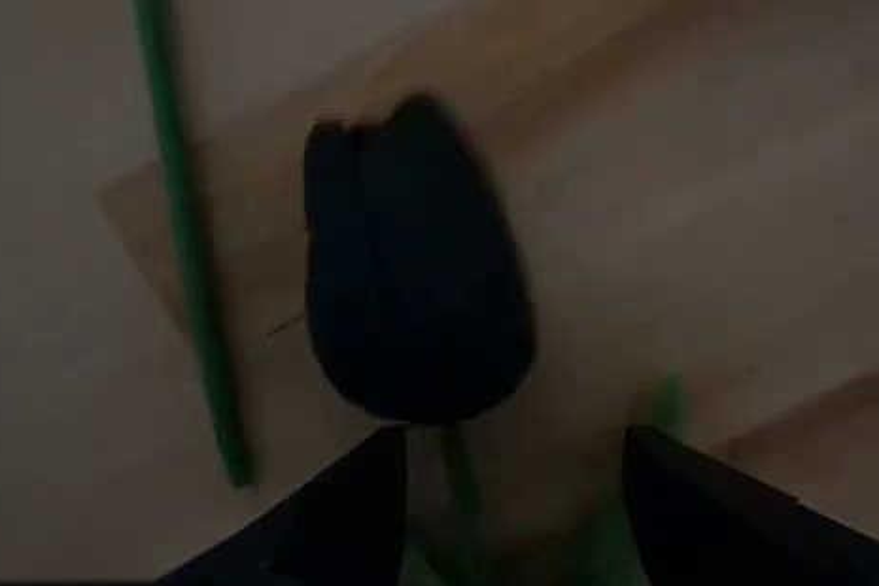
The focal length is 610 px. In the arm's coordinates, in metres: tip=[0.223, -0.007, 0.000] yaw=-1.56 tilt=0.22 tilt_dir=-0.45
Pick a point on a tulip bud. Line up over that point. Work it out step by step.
Tulip bud: pixel (414, 265)
Going straight down, the gripper lands at: (506, 436)
Gap right in the image ≈ -0.018 m
Gap up in the image ≈ 0.033 m
Image right, in the arm's axes = (cos(yaw), sin(yaw)) = (cos(-1.56), sin(-1.56)) = (0.011, -1.000)
Image up, in the arm's axes = (-sin(yaw), cos(yaw)) = (1.000, 0.011)
Move = gap right × image right + gap up × image up = -0.018 × (0.011, -1.000) + 0.033 × (1.000, 0.011) = (0.033, 0.018) m
Target = tip + move = (0.223, -0.007) + (0.033, 0.018) = (0.256, 0.011) m
Length of the move = √(0.033² + 0.018²) = 0.038 m
Lined up before moving (within 0.02 m)? 0.038 ≥ 0.02, so no
